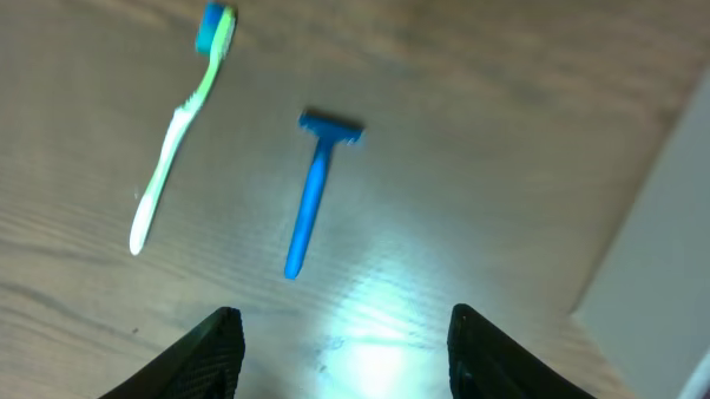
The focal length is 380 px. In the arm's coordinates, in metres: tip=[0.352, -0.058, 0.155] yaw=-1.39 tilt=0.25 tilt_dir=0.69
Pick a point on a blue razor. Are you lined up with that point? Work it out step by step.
Blue razor: pixel (336, 130)
Going straight down, the gripper lands at: (364, 182)
Gap right in the picture ≈ -0.017 m
Gap up in the picture ≈ 0.034 m
Picture right, in the arm's axes = (cos(yaw), sin(yaw)) = (cos(-1.39), sin(-1.39)) = (0.180, -0.984)
Picture up, in the arm's axes = (-sin(yaw), cos(yaw)) = (0.984, 0.180)
Move = gap right · picture right + gap up · picture up = -0.017 · (0.180, -0.984) + 0.034 · (0.984, 0.180) = (0.030, 0.023) m
Goal = tip + move = (0.352, -0.058) + (0.030, 0.023) = (0.382, -0.035) m
Distance to move = √(0.030² + 0.023²) = 0.038 m
Lined up (within 0.02 m)? 0.038 ≥ 0.02, so no
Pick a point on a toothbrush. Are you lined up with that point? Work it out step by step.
Toothbrush: pixel (218, 19)
Going straight down, the gripper lands at: (364, 182)
Gap right in the picture ≈ -0.091 m
Gap up in the picture ≈ 0.100 m
Picture right, in the arm's axes = (cos(yaw), sin(yaw)) = (cos(-1.39), sin(-1.39)) = (0.180, -0.984)
Picture up, in the arm's axes = (-sin(yaw), cos(yaw)) = (0.984, 0.180)
Move = gap right · picture right + gap up · picture up = -0.091 · (0.180, -0.984) + 0.100 · (0.984, 0.180) = (0.082, 0.108) m
Goal = tip + move = (0.352, -0.058) + (0.082, 0.108) = (0.434, 0.050) m
Distance to move = √(0.082² + 0.108²) = 0.136 m
Lined up (within 0.02 m)? 0.136 ≥ 0.02, so no
